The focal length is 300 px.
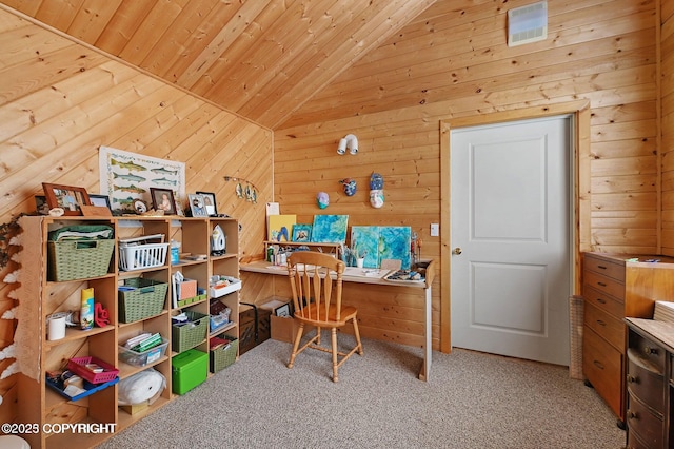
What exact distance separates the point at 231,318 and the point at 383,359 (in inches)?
52.5

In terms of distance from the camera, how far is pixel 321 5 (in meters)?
2.14

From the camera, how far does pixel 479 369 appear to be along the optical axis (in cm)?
235

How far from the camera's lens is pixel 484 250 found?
2.57 m

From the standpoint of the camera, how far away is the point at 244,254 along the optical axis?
3.09m

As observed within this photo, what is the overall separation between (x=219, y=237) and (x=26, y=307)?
117cm

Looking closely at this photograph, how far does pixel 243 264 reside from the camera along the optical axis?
3.05 m

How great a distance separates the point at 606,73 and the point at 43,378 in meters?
3.83

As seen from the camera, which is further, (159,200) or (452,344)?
(452,344)

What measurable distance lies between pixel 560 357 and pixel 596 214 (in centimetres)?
115

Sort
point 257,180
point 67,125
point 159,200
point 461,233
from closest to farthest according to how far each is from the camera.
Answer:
point 67,125 < point 159,200 < point 461,233 < point 257,180

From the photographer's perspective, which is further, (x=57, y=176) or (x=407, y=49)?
(x=407, y=49)

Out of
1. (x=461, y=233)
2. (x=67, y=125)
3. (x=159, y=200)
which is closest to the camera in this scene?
(x=67, y=125)

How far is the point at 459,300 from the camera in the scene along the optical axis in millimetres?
2684

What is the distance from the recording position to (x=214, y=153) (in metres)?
2.68

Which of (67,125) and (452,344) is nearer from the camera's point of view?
(67,125)

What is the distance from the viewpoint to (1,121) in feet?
4.93

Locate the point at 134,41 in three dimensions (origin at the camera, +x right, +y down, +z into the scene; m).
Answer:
(-1.27, -1.15, 1.87)

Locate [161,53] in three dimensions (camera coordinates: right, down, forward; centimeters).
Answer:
(-118, -115, 200)

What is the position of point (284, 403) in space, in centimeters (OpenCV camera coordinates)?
(-34, 116, 193)

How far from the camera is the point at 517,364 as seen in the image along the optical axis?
7.92 ft

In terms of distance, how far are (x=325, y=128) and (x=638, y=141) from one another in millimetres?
2509

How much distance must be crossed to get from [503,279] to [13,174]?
3311 millimetres
